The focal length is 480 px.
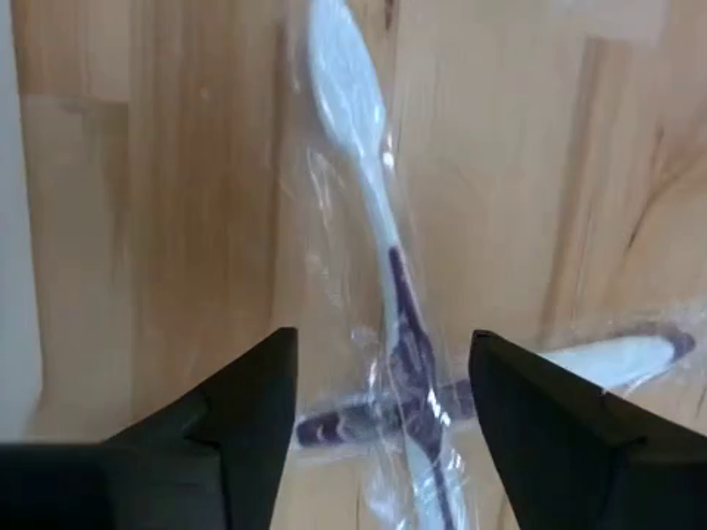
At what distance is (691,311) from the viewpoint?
14.6 centimetres

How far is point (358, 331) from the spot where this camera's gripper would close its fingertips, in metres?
0.019

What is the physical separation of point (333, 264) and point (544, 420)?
6.4 cm

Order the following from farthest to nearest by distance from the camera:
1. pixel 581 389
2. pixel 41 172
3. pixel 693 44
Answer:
pixel 693 44 → pixel 41 172 → pixel 581 389

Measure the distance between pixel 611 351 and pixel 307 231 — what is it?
9.7 centimetres

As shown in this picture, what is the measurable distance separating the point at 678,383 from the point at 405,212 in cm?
10.6

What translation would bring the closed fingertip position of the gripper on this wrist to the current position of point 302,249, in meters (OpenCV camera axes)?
(-0.020, -0.023, 0.011)

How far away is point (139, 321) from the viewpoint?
0.117 metres

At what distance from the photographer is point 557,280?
0.135 m

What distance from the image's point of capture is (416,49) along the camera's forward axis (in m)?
0.115

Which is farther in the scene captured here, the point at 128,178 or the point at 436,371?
the point at 436,371

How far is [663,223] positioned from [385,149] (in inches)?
3.33

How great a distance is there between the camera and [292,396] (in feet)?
0.313

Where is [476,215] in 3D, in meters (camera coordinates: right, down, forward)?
(0.032, -0.013, 0.127)

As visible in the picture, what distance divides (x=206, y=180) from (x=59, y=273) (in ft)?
0.136

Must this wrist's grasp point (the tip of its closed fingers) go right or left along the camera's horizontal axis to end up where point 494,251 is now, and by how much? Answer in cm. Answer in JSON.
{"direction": "right", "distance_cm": 3.0}

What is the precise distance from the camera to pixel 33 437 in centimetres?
11.8

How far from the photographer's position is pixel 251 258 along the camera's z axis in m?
0.118

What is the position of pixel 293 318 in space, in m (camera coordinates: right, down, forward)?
(-0.016, 0.014, 0.124)

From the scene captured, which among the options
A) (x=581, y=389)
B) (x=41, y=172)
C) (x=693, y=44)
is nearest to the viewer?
(x=581, y=389)

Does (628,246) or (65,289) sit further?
(628,246)

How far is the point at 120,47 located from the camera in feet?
0.339

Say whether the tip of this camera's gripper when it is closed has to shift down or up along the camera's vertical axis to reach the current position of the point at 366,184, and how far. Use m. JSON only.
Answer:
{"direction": "up", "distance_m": 0.039}

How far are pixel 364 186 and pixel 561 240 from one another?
58 mm

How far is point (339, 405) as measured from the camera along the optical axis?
0.428 feet

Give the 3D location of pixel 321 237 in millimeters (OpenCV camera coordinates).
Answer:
(-8, -7, 120)
